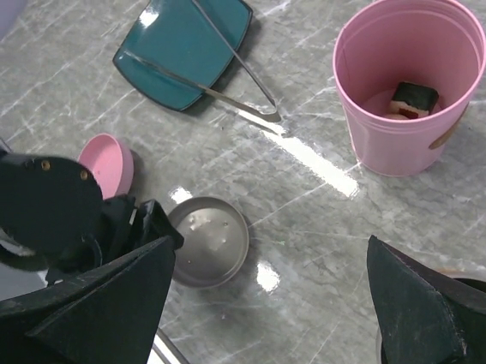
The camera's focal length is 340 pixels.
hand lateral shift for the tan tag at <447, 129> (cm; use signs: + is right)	13.9
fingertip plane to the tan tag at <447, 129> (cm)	13.9
